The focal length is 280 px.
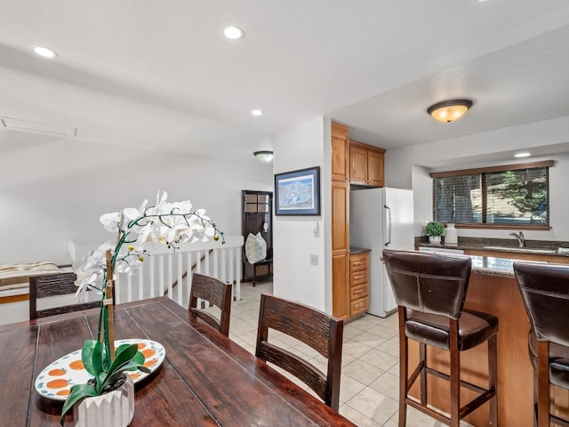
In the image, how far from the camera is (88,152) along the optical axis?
4.16 m

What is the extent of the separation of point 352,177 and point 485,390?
2.81 meters

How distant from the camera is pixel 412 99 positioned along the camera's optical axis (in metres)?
2.63

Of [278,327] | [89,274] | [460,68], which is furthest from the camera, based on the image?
[460,68]

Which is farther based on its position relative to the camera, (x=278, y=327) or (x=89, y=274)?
(x=278, y=327)

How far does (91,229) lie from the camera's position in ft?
13.7

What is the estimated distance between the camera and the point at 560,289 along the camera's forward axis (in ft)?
3.43

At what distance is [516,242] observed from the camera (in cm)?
396

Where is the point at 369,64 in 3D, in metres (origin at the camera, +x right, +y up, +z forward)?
(0.62, 1.08, 2.04)

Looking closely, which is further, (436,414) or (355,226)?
(355,226)

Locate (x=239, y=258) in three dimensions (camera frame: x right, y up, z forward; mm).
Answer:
(-694, -694, 4352)

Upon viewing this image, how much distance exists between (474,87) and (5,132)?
5322 millimetres

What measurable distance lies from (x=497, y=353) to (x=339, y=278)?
172cm

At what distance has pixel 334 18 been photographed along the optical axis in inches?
61.9

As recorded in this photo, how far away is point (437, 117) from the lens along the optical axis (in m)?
2.77

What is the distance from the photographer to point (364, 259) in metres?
3.68

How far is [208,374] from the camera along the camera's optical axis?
38.9 inches

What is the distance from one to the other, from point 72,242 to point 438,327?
4.17 m

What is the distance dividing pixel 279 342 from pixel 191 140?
3.04 metres

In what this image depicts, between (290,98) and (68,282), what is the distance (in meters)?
2.21

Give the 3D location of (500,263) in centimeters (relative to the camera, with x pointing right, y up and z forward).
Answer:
(134, -31, 175)

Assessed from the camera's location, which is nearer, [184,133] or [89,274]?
[89,274]

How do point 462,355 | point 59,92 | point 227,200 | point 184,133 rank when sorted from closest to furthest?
point 462,355 < point 59,92 < point 184,133 < point 227,200
